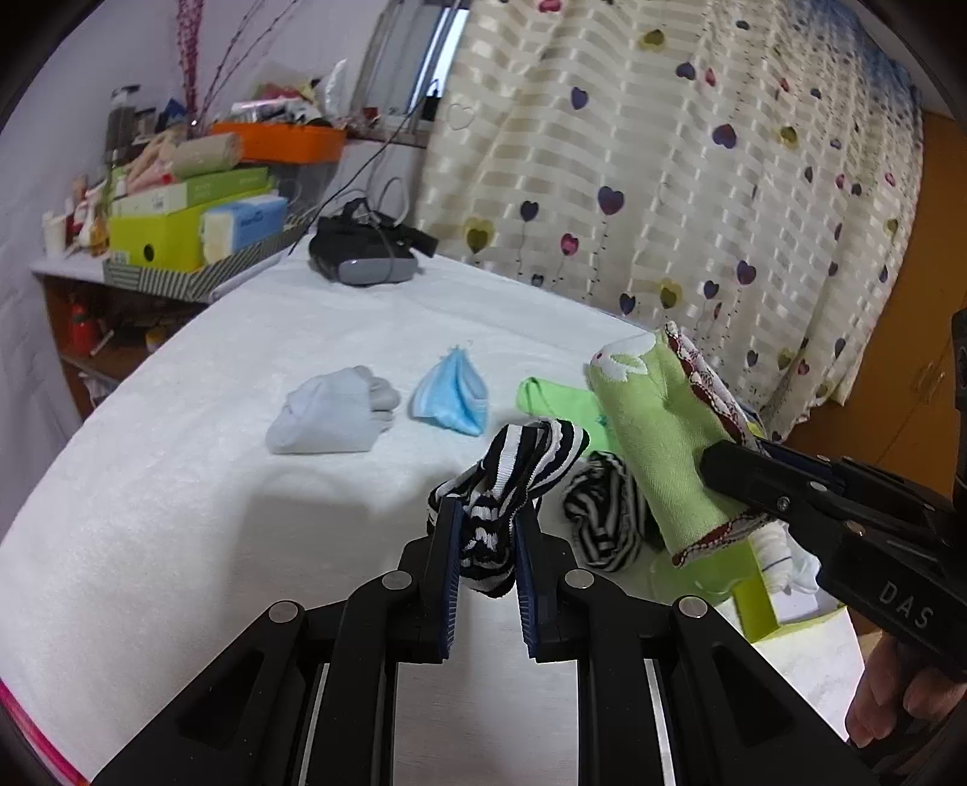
Input: If you stood behind the camera looking the way it points, which hand would be on the side of the box seen at (226,187): right or left?
Output: Left.
Input: Laying a cloth over one half of the frame, right or left, which half leaves the part of the box seen at (226,187) covered?
Output: Left.
